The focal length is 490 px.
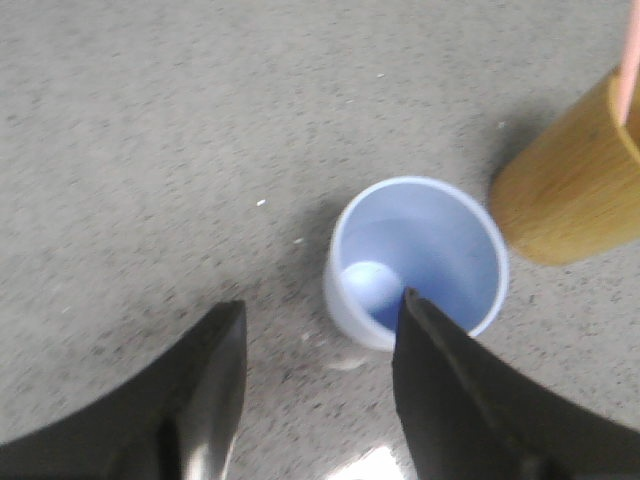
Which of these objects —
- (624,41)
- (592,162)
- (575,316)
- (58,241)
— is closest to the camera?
(592,162)

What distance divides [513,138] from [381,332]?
231mm

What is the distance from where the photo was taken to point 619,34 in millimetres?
417

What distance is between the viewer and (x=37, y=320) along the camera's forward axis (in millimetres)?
285

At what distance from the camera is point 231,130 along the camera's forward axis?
1.119ft

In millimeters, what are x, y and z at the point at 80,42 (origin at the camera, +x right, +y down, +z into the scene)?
(-170, -124, 349)

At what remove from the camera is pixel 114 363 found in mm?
282

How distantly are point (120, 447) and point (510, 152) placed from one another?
352 millimetres

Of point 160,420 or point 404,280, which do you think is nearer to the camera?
point 160,420

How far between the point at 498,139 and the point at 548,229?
0.099m

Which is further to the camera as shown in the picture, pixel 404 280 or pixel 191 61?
pixel 191 61

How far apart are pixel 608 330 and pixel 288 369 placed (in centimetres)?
21.3

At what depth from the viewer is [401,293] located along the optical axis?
0.312m

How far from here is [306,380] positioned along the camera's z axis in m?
0.292

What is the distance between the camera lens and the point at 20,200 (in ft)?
1.006

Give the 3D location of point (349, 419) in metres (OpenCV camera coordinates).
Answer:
(0.017, 0.118, 0.288)

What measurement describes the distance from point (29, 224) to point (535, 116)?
1.178 ft

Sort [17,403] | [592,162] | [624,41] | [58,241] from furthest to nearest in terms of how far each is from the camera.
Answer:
1. [624,41]
2. [58,241]
3. [17,403]
4. [592,162]

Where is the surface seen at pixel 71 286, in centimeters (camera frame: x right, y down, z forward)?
(-14.8, 4.1, 29.3)

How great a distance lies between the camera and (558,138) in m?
0.262

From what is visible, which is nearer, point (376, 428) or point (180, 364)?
point (180, 364)

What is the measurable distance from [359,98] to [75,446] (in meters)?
0.328

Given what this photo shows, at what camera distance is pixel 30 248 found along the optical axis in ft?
0.976
